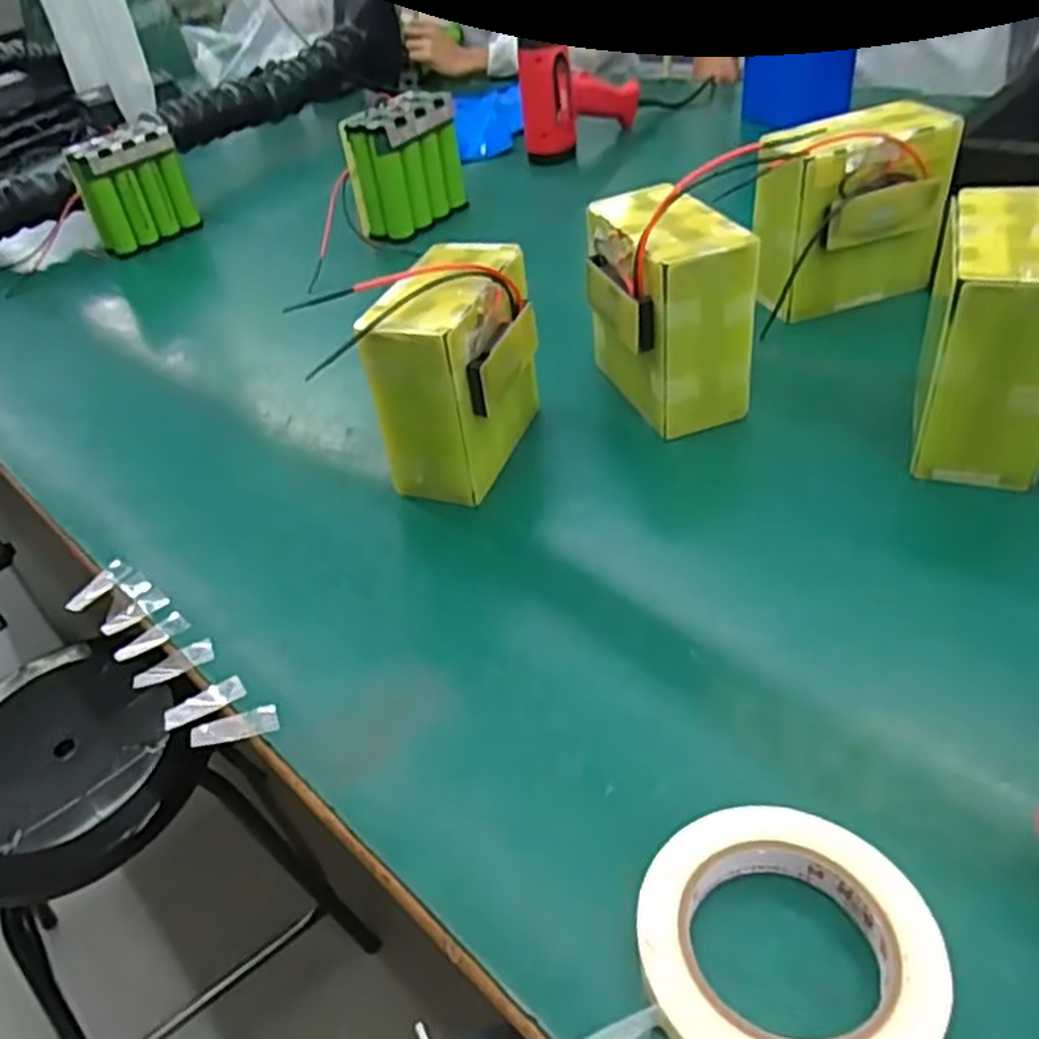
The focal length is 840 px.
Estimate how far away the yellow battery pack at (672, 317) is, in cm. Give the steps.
Endpoints: (667, 183), (667, 440)
Actual size ≈ 20.2 cm
Size in pixels = 440 - 183 = 257 px
Distance from the camera = focal length * actual size / size in pixels = 840 * 20.2 / 257 = 66.0 cm
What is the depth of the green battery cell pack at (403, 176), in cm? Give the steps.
Endpoints: (385, 98), (414, 236)
Actual size ≈ 17.9 cm
Size in pixels = sqrt((414 - 385)^2 + (236 - 98)^2) = 141 px
Distance from the camera = focal length * actual size / size in pixels = 840 * 17.9 / 141 = 106.6 cm
